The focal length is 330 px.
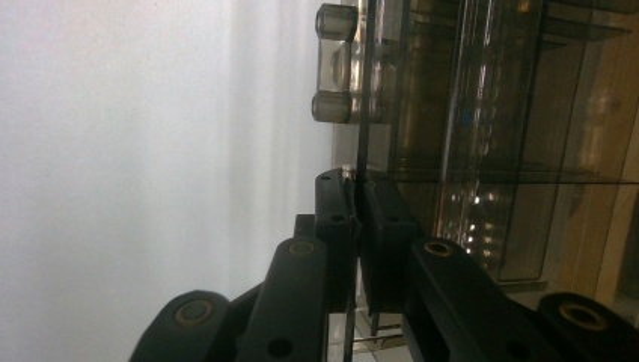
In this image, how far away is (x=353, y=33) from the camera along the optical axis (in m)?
0.083

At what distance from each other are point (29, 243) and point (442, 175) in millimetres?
222

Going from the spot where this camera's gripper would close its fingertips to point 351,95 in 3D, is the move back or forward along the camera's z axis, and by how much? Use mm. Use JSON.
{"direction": "back", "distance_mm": 26}

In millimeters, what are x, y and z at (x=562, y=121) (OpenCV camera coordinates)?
(140, -34, 186)

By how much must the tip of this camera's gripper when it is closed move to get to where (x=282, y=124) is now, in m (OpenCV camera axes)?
(-0.030, -0.038, 0.074)

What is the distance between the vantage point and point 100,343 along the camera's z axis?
0.185m

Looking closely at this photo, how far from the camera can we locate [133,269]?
0.596 ft

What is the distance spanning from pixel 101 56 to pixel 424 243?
0.571 ft

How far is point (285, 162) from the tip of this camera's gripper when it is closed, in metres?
0.085

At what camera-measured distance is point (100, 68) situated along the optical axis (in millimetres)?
161

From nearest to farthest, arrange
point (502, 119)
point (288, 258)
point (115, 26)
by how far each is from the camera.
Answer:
point (288, 258) → point (115, 26) → point (502, 119)

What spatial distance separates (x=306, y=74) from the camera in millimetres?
184

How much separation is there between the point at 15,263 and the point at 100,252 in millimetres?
39

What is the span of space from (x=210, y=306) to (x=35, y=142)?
0.545ft

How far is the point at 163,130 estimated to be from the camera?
17.3 cm

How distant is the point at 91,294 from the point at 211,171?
0.312ft

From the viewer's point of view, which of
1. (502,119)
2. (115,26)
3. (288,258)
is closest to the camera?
(288,258)

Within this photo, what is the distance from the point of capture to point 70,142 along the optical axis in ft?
0.538

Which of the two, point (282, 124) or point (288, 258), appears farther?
point (282, 124)

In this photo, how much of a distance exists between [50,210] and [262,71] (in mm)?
132

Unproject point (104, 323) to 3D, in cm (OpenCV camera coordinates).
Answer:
(-12.1, 8.1, 18.3)

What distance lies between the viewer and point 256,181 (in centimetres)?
18.8

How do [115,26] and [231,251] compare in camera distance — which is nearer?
[115,26]

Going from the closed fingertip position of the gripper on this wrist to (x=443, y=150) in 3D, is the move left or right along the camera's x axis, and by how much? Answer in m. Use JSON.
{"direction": "right", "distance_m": 0.061}

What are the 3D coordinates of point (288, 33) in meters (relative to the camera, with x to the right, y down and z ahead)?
(-0.017, -0.080, 0.178)

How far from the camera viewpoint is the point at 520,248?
194mm

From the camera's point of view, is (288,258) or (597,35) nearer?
(288,258)
